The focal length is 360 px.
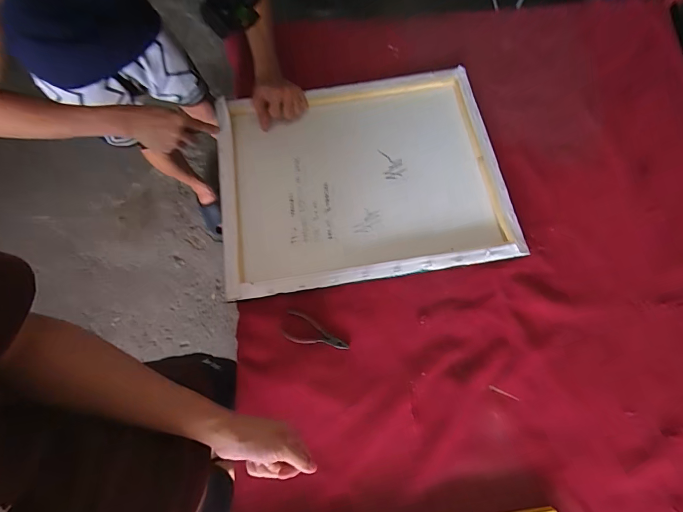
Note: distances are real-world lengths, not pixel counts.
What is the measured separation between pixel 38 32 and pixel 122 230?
880mm

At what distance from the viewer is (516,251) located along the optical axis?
60.4 cm

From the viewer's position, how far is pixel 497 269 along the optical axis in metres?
0.609

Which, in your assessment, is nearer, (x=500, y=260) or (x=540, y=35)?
(x=500, y=260)

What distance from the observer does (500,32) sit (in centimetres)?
75.5

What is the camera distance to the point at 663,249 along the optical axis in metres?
0.654

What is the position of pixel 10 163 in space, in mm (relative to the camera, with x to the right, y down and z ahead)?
(-1478, -413, 1608)

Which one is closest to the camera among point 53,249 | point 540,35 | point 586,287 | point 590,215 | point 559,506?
point 559,506

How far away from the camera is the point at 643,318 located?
588 mm

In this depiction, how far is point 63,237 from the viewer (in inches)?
58.53

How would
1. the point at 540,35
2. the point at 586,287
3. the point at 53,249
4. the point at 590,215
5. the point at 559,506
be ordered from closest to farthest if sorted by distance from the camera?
the point at 559,506 → the point at 586,287 → the point at 590,215 → the point at 540,35 → the point at 53,249

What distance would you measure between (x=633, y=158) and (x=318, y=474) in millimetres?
836

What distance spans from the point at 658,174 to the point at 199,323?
1380 millimetres

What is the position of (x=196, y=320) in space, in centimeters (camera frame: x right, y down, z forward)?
(-54.1, 24.0, 134.1)

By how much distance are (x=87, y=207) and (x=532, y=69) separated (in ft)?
5.456

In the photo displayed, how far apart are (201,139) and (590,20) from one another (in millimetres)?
1331

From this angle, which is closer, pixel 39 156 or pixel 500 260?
pixel 500 260

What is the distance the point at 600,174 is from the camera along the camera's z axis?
71.2 cm

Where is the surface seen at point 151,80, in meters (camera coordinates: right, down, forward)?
(-0.482, -0.445, 0.914)

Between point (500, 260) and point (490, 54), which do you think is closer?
point (500, 260)

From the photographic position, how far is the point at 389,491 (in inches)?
20.03

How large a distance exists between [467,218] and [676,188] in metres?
0.461

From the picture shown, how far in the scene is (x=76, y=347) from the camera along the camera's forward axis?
38.1cm
